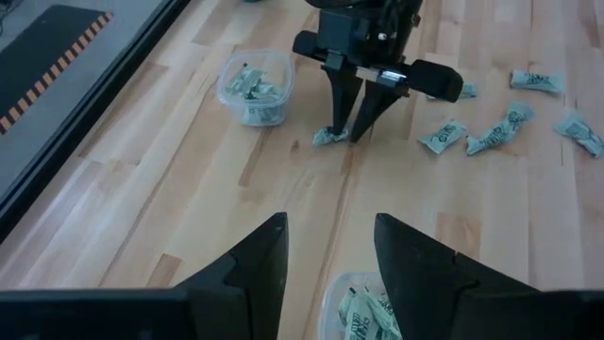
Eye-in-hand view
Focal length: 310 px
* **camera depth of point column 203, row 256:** 0.314 m
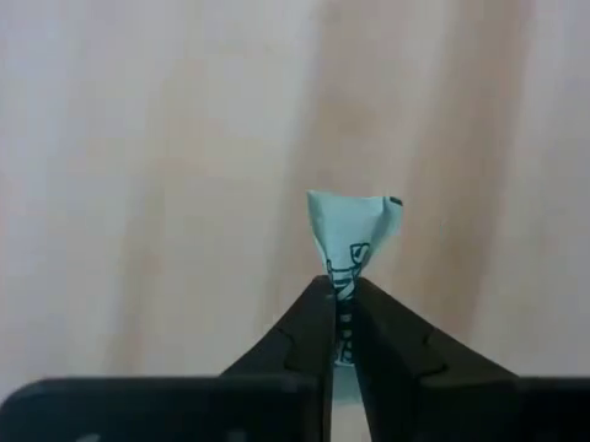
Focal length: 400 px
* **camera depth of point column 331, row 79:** 0.137 m
